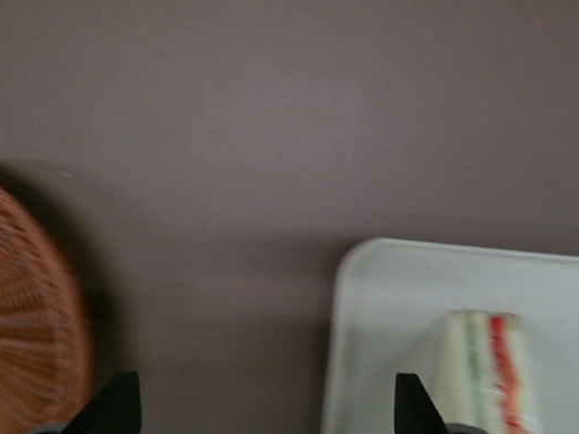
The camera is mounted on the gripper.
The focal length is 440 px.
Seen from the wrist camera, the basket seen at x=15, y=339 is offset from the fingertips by 21.6 cm to the left.
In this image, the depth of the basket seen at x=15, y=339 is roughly 34.2 cm.
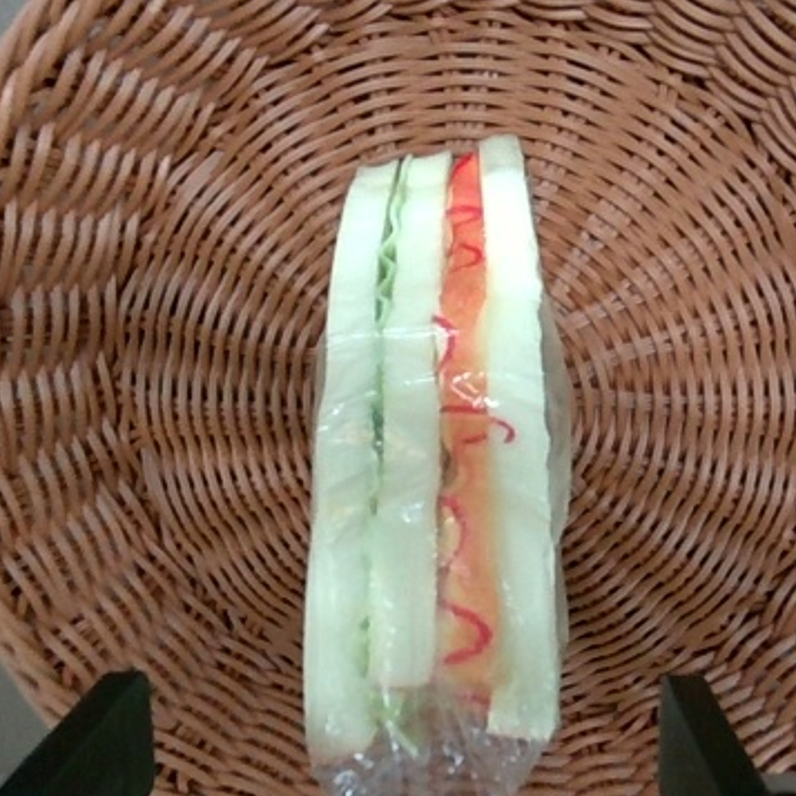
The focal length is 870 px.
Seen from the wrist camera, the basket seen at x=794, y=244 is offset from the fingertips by 10.3 cm to the right.
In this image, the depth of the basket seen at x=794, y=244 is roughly 24.5 cm.
